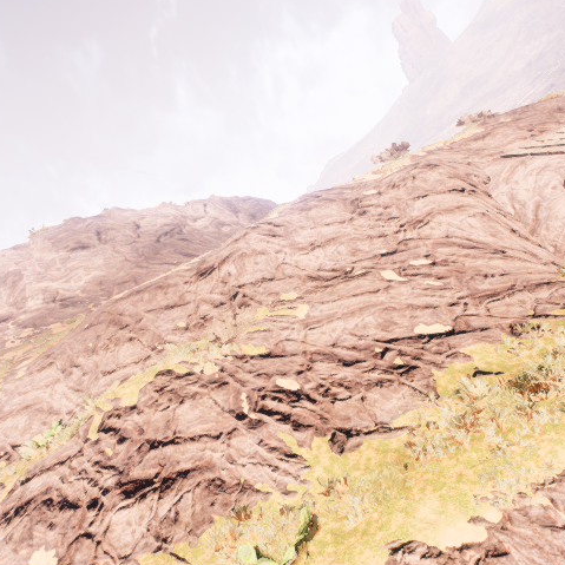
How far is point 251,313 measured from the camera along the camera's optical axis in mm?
7933

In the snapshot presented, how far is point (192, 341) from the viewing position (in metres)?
8.61

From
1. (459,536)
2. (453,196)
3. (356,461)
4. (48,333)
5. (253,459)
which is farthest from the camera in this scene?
(48,333)

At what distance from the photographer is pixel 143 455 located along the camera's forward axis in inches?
224

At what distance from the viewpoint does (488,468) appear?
11.2 ft

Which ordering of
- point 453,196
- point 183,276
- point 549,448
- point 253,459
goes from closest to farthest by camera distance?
point 549,448, point 253,459, point 453,196, point 183,276

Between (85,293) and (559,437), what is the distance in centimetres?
2631

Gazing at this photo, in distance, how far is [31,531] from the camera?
530 centimetres

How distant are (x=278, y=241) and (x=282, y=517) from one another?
317 inches

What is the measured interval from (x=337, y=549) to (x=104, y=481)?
4.03 metres

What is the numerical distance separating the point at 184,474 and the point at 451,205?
8.77m

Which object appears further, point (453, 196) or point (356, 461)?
point (453, 196)

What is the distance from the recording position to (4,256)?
29531mm

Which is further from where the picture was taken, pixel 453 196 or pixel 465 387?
pixel 453 196

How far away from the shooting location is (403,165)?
39.6ft

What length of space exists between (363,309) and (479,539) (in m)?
4.85

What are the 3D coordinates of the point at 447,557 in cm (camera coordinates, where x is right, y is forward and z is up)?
(127, 280, -213)

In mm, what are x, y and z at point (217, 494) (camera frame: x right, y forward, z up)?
(-863, 4745, -2820)

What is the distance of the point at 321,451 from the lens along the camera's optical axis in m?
4.93

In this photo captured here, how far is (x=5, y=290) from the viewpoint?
27.3m

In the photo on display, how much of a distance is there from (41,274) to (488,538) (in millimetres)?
31878

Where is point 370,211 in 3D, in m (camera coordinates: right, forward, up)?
(2.49, 11.04, 1.96)
